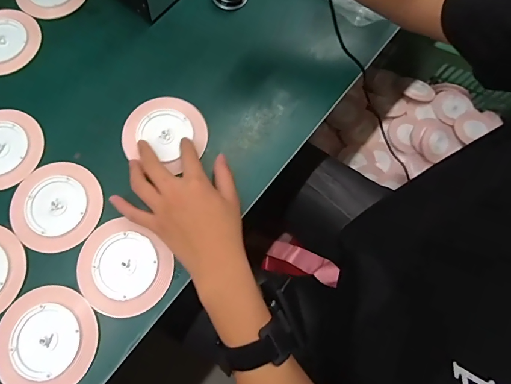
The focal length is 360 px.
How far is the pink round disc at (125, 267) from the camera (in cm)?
38.2
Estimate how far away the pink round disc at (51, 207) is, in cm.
40.3
